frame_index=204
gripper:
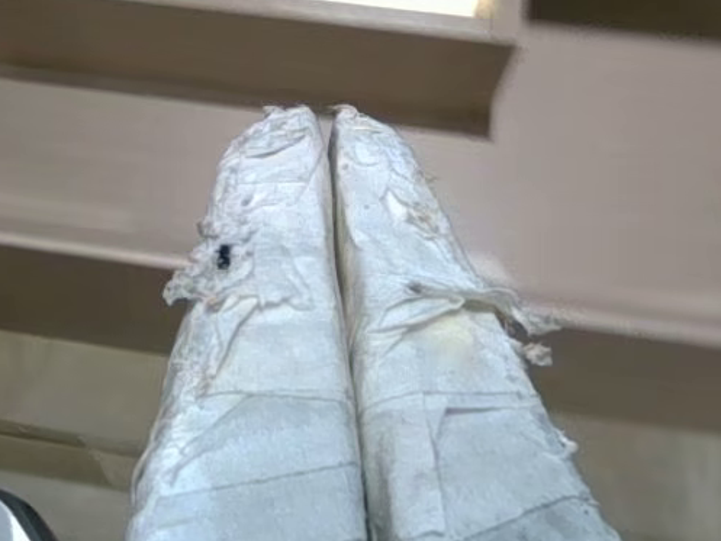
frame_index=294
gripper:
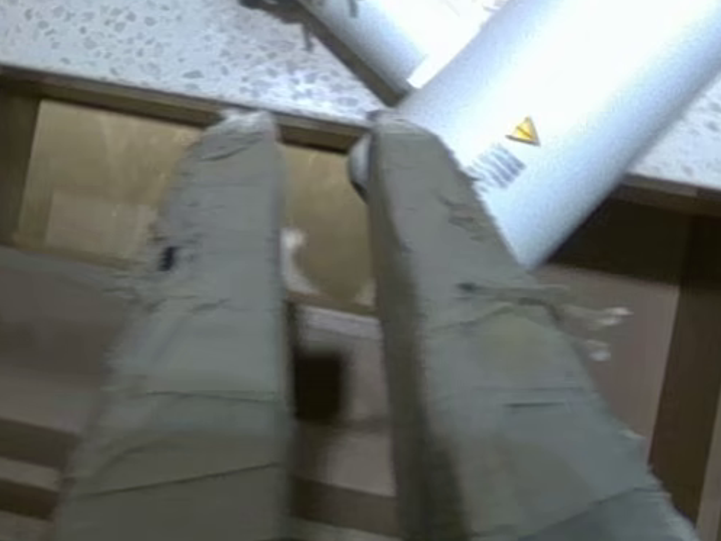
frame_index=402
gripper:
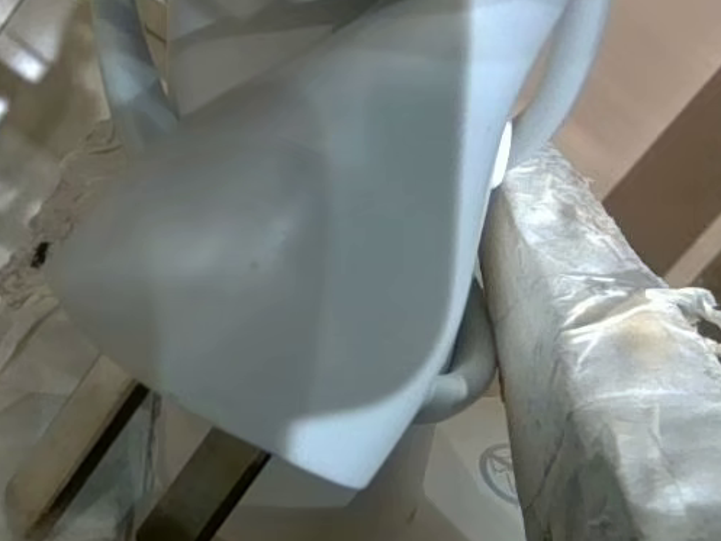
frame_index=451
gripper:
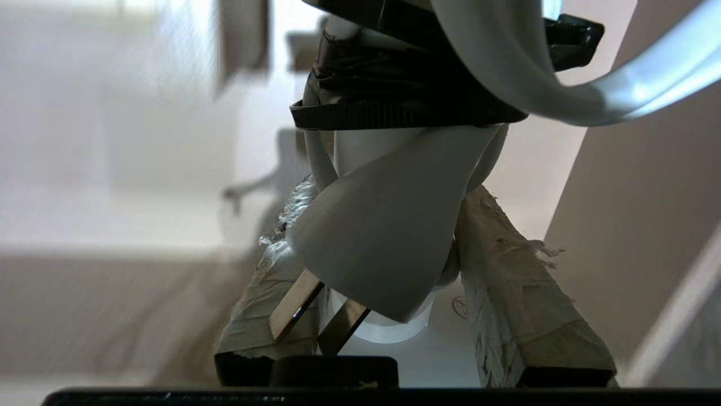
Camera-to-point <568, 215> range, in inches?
Somewhere near 16.1 inches.

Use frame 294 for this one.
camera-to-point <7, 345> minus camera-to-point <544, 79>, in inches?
Roughly 21.1 inches.

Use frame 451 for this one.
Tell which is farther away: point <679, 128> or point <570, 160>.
Point <570, 160>, I'd say.

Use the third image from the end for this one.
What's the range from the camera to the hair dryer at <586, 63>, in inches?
I'd estimate 13.0 inches.

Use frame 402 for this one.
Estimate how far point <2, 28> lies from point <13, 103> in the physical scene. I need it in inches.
Looks like 2.6 inches.

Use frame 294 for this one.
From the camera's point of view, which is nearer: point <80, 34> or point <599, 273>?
Point <80, 34> is the nearer one.

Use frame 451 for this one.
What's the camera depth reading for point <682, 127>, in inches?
11.0 inches, roughly.

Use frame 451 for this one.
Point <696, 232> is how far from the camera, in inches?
I'd say 10.7 inches.

